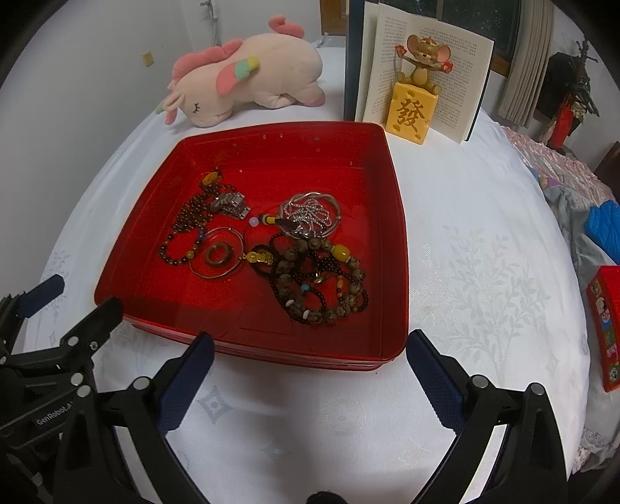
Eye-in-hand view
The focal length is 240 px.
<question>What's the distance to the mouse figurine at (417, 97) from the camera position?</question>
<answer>0.251 m or so.</answer>
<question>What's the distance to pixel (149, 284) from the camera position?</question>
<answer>0.222 m or so.</answer>
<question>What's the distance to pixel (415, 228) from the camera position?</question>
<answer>0.229 m or so.</answer>
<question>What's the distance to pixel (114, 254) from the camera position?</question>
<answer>0.172 m or so.</answer>
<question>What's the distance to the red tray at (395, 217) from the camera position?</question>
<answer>0.166 m or so.</answer>
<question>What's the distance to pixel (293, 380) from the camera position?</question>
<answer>0.171 m or so.</answer>
